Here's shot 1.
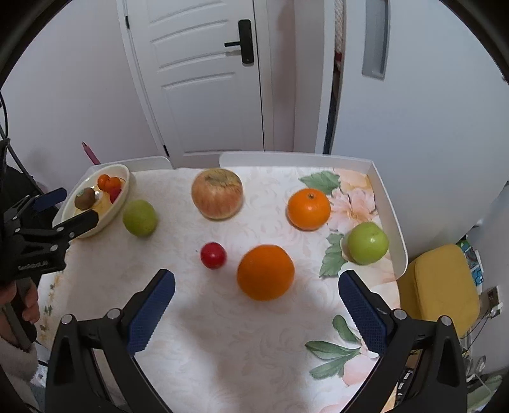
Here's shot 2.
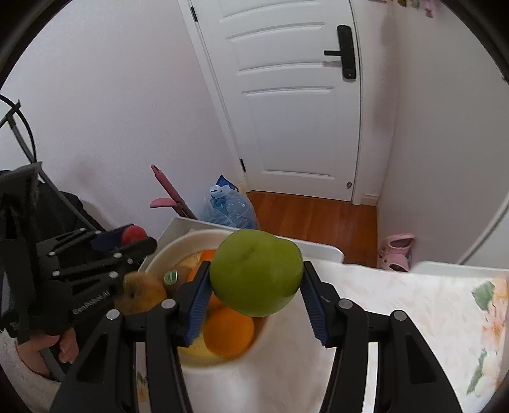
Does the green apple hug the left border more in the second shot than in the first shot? Yes.
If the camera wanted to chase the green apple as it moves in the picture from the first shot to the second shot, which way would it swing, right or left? Left.
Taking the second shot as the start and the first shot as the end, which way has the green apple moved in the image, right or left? Right.
